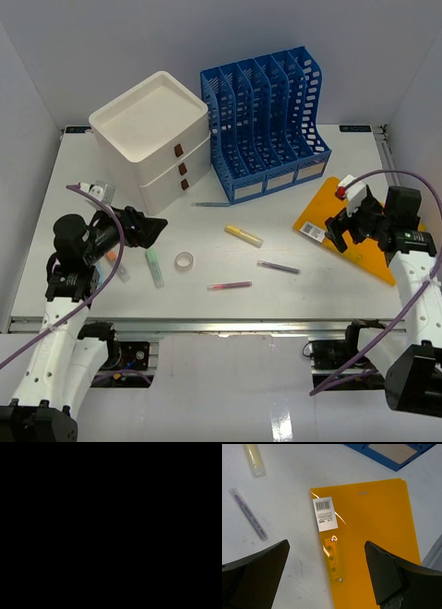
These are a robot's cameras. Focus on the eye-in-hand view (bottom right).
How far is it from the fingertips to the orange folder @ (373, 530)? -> About 7.9 inches.
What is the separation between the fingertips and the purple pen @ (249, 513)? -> About 8.0 inches.
